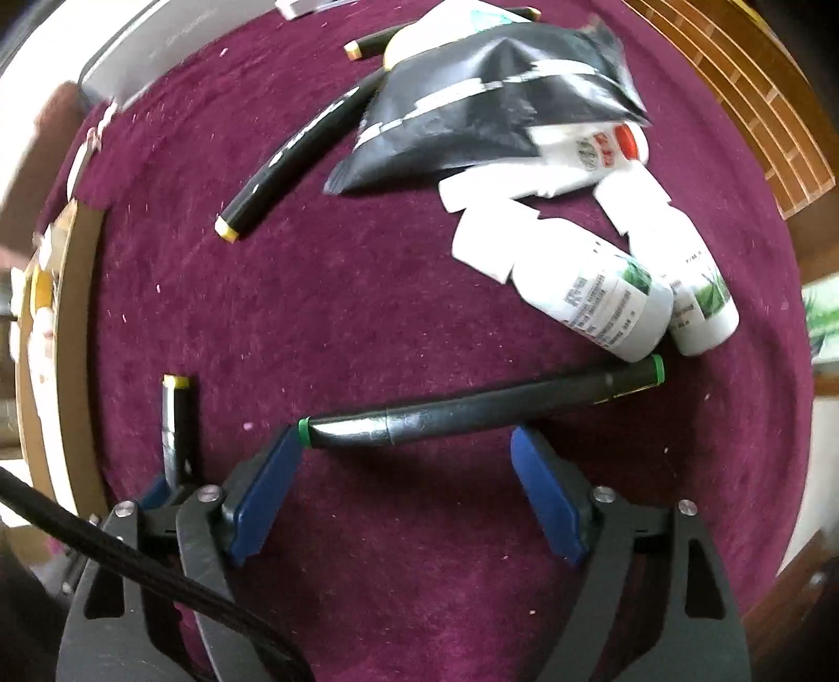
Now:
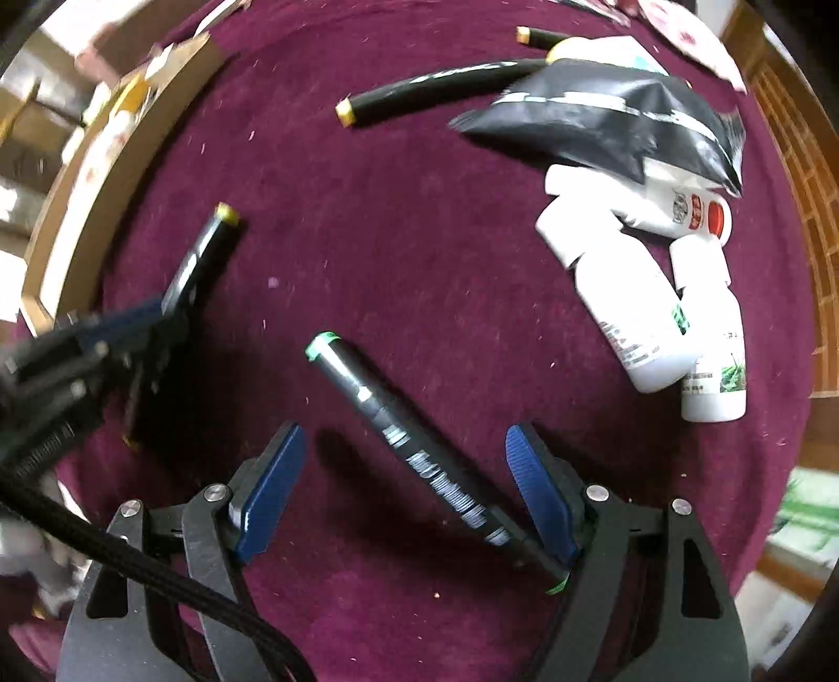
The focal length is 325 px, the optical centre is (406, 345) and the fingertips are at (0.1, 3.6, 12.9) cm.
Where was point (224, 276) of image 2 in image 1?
[204, 437]
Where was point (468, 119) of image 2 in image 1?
[340, 176]
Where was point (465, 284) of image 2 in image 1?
[414, 346]
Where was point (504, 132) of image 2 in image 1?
[378, 175]
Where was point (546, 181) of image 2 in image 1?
[442, 200]
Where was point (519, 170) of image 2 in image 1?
[412, 202]
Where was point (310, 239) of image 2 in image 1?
[257, 369]
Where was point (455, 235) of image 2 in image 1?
[383, 301]
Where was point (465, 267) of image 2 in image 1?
[407, 329]
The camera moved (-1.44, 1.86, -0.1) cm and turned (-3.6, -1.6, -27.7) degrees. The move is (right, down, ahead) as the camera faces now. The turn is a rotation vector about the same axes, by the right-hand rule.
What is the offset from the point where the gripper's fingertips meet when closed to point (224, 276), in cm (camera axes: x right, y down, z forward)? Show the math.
Same point in image 1: (204, 437)
Lens distortion: too large to triangulate
Depth by eye ~ 13.5 cm
Right of the camera ~ -8.7 cm
Down from the camera ~ -3.3 cm
Offset = (right, down, depth) - fingertips = (-8.7, -3.3, 13.5) - (0.1, 3.6, 12.9) = (-8.8, -6.9, 0.6) cm
Between the fingers? no
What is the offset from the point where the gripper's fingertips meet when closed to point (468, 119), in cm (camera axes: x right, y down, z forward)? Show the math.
Same point in image 1: (340, 176)
Lens distortion: too large to triangulate
Depth by eye ~ 11.9 cm
Right of the camera ~ 2.8 cm
Down from the camera ~ -10.3 cm
Offset = (right, down, depth) - fingertips = (2.8, -10.3, 11.9) - (0.1, 3.6, 12.9) = (2.7, -13.9, -1.0) cm
Between the fingers? no
